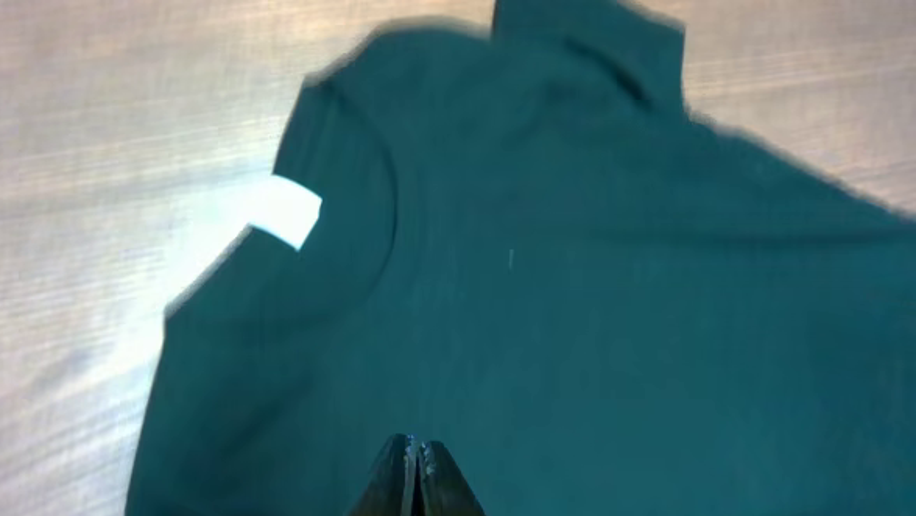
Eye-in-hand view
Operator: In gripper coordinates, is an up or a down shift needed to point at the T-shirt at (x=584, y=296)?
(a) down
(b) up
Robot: (a) down
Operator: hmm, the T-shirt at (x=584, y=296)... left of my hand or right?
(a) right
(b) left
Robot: (a) right
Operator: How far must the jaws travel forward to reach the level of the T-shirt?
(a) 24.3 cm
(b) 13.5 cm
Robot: (a) 24.3 cm
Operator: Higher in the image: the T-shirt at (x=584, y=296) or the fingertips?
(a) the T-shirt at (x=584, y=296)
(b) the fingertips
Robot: (a) the T-shirt at (x=584, y=296)
